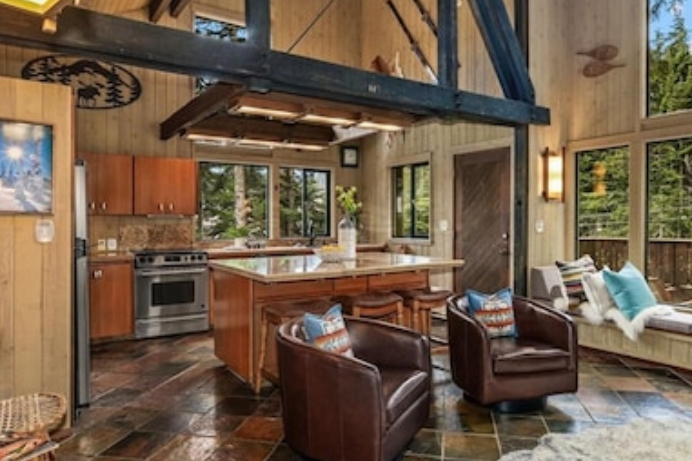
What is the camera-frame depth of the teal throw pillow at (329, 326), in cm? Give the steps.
Edges: (334, 304), (348, 356)
Physical size parallel to the image plane ≈ 32.2 cm
Size in pixels = sqrt((348 - 334)^2 + (356 - 304)^2) = 54 px
Focal length ≈ 480 px
Depth = focal length * physical size / size in pixels = 480 * 32.2 / 54 = 286.2 cm
